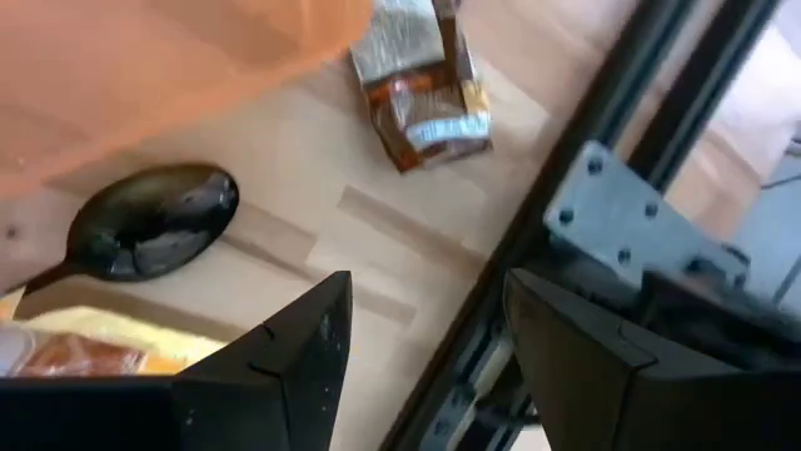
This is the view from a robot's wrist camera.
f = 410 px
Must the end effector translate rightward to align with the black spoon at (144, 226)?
Nope.

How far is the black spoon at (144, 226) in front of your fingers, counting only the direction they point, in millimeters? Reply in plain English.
The black spoon at (144, 226): 57mm.

